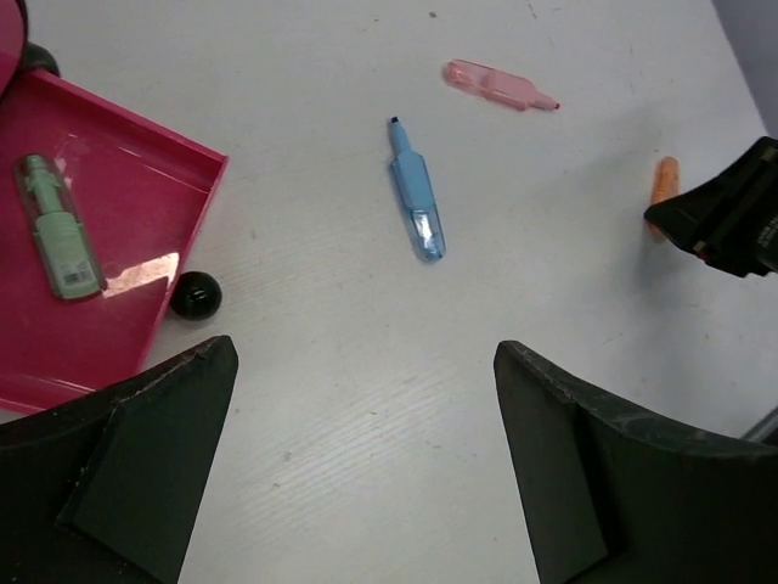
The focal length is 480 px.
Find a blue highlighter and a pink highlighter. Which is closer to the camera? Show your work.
Blue highlighter: at (409, 169), depth ≈ 36.5 cm
Pink highlighter: at (503, 88), depth ≈ 41.3 cm
Compare the depths: 36.5 < 41.3
Closer: blue highlighter
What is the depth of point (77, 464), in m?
0.075
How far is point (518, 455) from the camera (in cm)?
12.6
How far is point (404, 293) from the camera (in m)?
0.363
